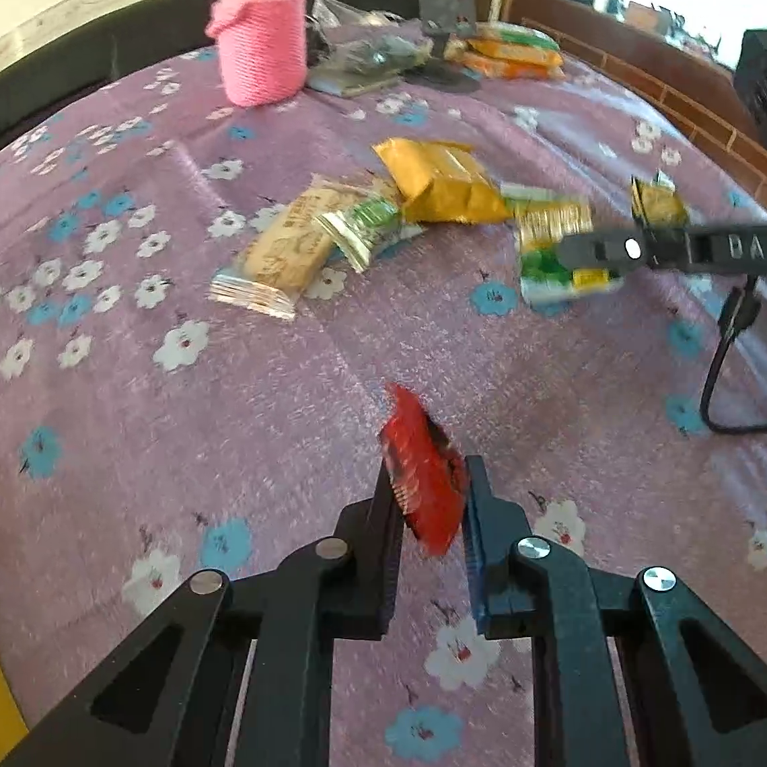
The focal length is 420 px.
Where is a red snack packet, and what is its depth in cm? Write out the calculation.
Location: (420, 458)
Edges: (391, 476), (459, 455)
Span in the image = √((459 − 391)² + (476 − 455)²) = 71 px
True span ≈ 1.6 cm
Depth = focal length × true span / span in the image = 420 × 1.6 / 71 = 9.5 cm
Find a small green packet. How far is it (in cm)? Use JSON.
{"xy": [363, 226], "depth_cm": 17.7}
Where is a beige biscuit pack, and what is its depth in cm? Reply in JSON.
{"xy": [282, 249], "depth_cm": 17.5}
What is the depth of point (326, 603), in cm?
6.4
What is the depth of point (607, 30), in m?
0.74
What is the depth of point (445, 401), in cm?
15.6
